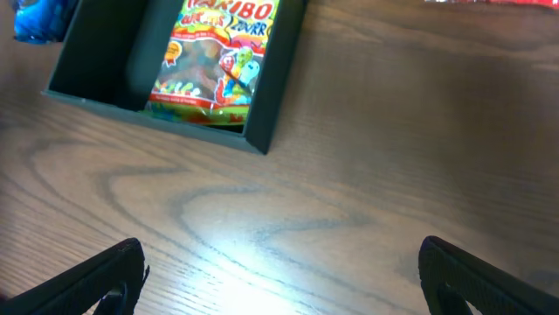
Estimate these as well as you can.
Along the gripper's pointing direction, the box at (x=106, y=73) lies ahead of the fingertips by 24.6 centimetres.
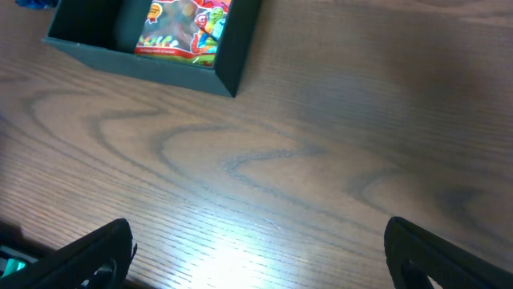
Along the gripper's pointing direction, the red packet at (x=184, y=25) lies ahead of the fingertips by 27.4 centimetres.
